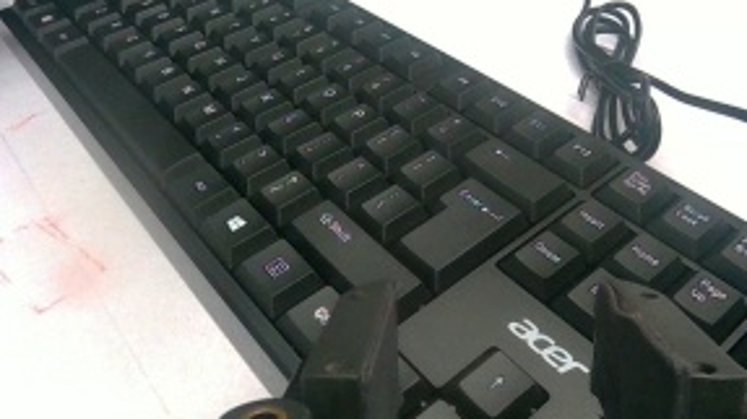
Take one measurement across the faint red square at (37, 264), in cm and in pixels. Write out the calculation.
Actual span: about 2.4 cm
Endpoints: (16, 290), (63, 235)
Apparent span = sqrt((63 - 16)^2 + (290 - 235)^2) = 72 px
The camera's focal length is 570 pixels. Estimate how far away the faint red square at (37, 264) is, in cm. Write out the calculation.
Depth = focal length * actual span / apparent span = 570 * 2.4 / 72 = 19.0 cm
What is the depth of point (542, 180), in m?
0.173
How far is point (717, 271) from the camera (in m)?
0.154
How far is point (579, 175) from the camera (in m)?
0.176
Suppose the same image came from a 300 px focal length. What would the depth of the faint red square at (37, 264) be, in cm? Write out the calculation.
Depth = focal length * actual span / apparent span = 300 * 2.4 / 72 = 10.0 cm
